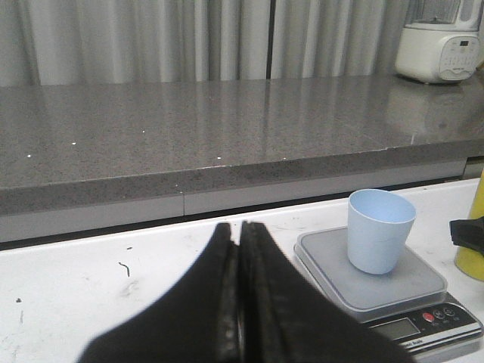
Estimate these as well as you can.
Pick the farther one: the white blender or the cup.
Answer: The white blender.
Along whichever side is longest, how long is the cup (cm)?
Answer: Around 10.1 cm.
